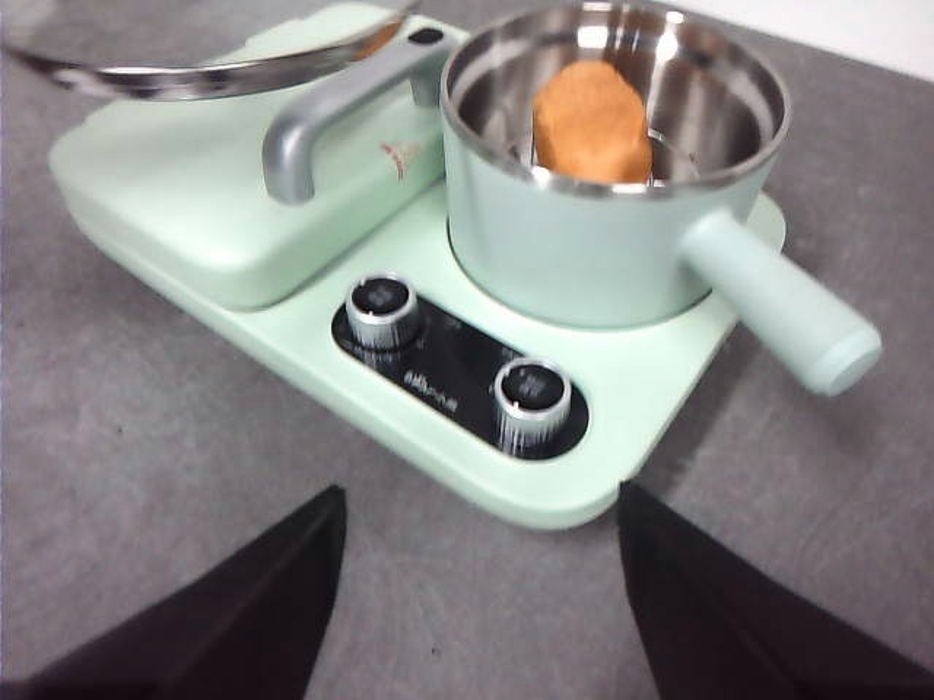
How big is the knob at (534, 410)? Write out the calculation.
Actual span ≈ 3.7 cm
Endpoints: (528, 358), (539, 445)
Span in pixels = √((539 − 528)² + (445 − 358)²) = 88 px
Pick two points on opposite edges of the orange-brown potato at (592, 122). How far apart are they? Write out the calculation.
Actual span ≈ 5.2 cm
Endpoints: (533, 122), (645, 122)
Span in pixels = 645 − 533 = 112 px
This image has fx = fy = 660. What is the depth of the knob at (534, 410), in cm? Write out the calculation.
Depth = focal length × actual span / span in pixels = 660 × 3.7 / 88 = 27.8 cm
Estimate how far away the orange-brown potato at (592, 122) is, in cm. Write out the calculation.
Depth = focal length × actual span / span in pixels = 660 × 5.2 / 112 = 30.6 cm
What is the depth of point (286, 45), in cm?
43.1
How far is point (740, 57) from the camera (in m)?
0.321
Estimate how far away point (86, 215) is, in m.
0.354
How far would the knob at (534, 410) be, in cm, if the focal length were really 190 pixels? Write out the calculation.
Depth = focal length × actual span / span in pixels = 190 × 3.7 / 88 = 8.0 cm
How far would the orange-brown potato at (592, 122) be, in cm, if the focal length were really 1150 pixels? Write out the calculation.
Depth = focal length × actual span / span in pixels = 1150 × 5.2 / 112 = 53.4 cm
